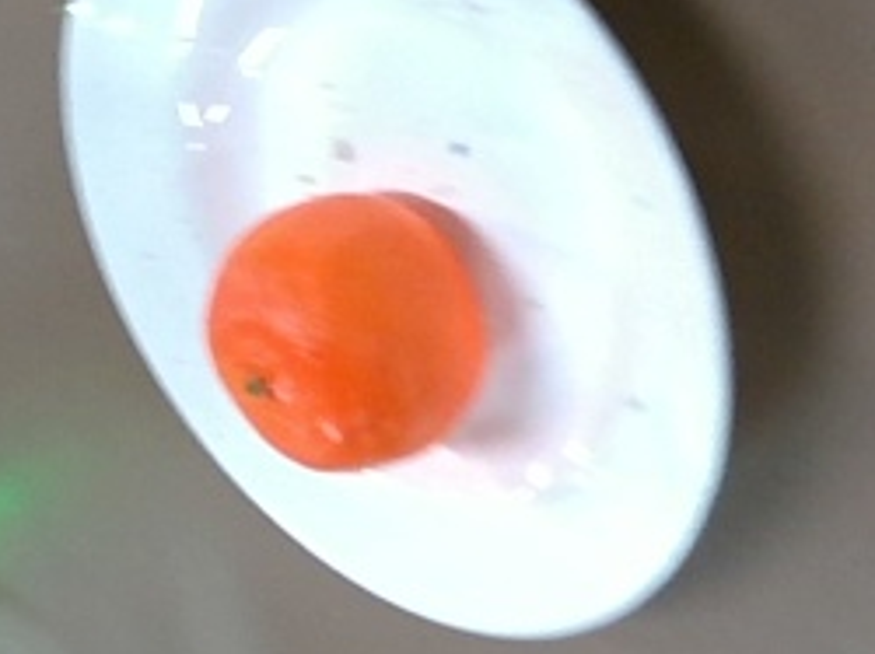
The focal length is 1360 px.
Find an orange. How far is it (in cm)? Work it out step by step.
Location: (344, 302)
Edges: (221, 382), (474, 280)
Size in the image = √((474 − 221)² + (382 − 280)²) = 273 px
Actual size ≈ 7.0 cm
Depth = focal length × actual size ÷ size in the image = 1360 × 7.0 ÷ 273 = 34.9 cm
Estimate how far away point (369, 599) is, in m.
0.465
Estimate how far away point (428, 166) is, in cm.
34.8
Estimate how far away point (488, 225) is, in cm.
34.4
